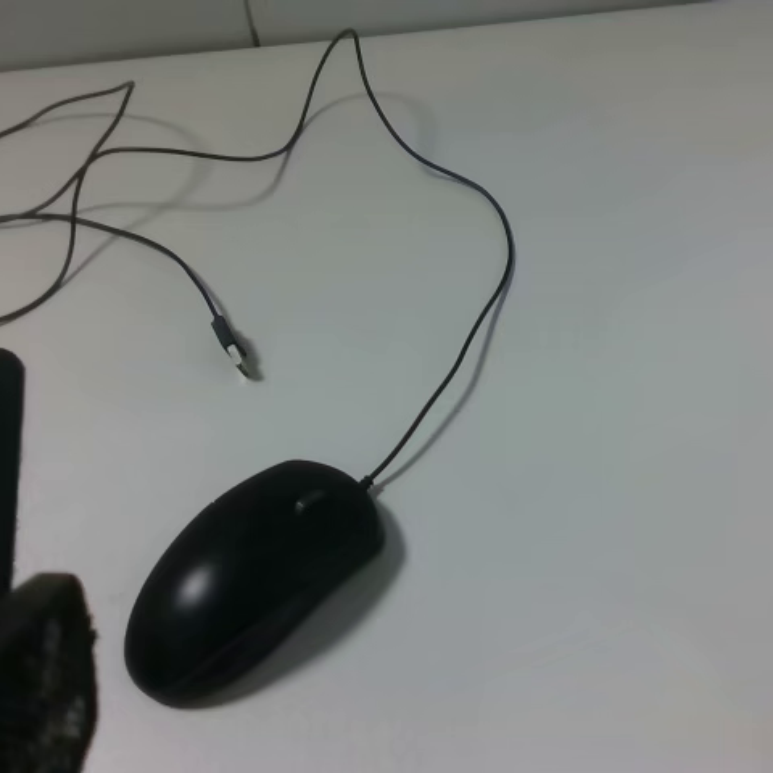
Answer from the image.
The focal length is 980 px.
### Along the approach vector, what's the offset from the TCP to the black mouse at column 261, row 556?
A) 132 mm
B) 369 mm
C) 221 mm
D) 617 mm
C

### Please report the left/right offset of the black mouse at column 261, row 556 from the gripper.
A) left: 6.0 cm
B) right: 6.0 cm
A

